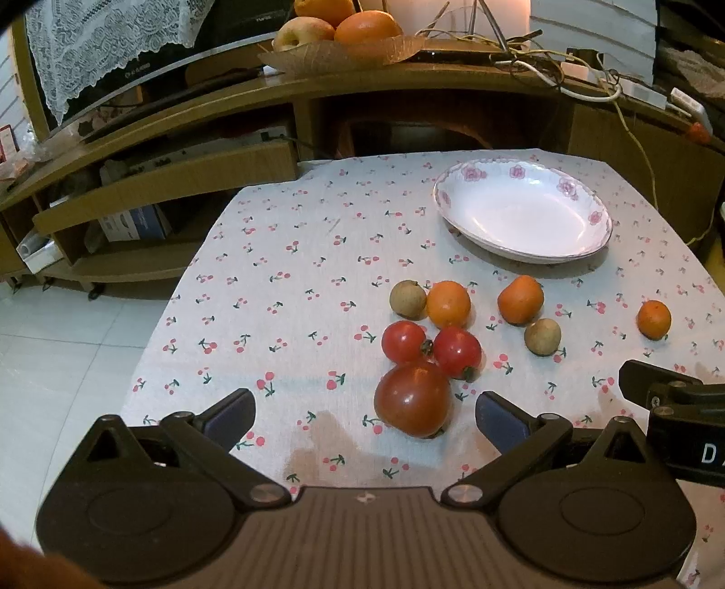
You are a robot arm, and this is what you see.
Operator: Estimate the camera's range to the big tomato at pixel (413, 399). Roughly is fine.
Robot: Approx. 6 inches
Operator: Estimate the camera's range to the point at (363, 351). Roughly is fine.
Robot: Approx. 9 inches
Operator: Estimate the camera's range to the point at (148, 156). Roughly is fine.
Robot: Approx. 18 inches
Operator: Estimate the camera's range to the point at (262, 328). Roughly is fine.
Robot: Approx. 10 inches
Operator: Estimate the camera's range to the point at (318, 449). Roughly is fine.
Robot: Approx. 7 inches
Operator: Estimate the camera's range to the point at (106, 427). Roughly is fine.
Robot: Approx. 3 inches
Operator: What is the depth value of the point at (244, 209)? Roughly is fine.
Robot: Approx. 15 inches
